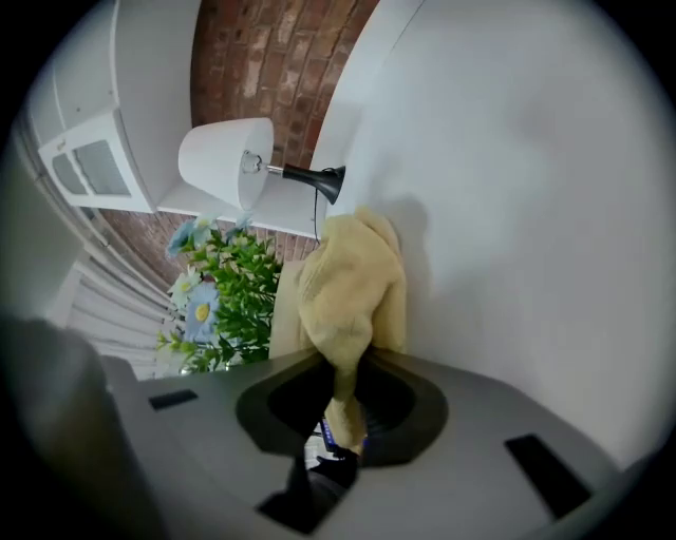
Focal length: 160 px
what's the real distance pixel (x=345, y=358) to the yellow cloth at pixel (x=353, y=290) Answer: around 41 mm
Give the depth of pixel (x=374, y=195) relative to the camera. Answer: around 181 mm
How far away does the yellow cloth at pixel (x=353, y=290) sit from the point where this was shot? Answer: around 98 mm
